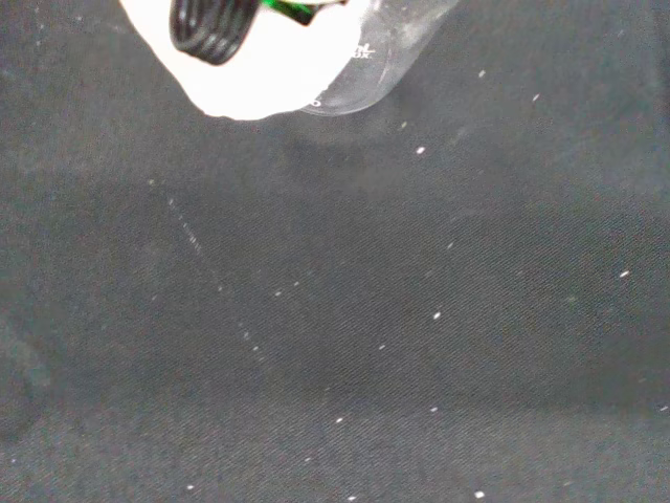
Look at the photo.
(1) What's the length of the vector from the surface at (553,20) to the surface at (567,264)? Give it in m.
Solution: 0.085 m
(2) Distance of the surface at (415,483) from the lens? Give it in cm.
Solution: 17.7 cm
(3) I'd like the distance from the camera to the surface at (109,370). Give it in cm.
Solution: 17.0 cm
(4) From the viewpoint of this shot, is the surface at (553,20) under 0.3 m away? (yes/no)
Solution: yes
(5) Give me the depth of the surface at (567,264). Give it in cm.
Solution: 19.9 cm
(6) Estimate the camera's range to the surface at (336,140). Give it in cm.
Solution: 19.6 cm
